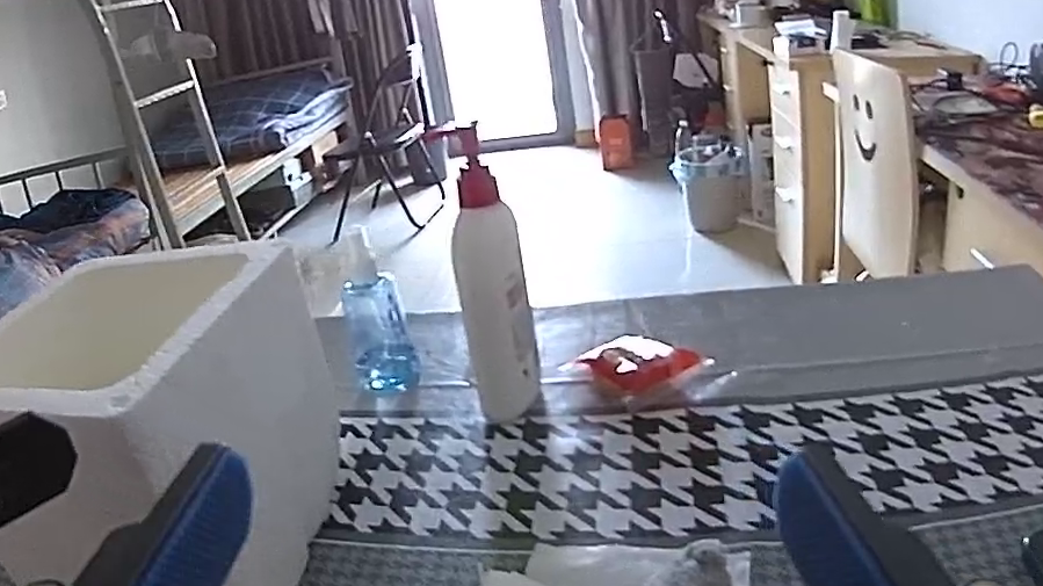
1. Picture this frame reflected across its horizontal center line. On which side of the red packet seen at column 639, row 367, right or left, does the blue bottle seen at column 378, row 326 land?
Left.
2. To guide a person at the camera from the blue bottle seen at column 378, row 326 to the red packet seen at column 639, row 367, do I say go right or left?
Right.
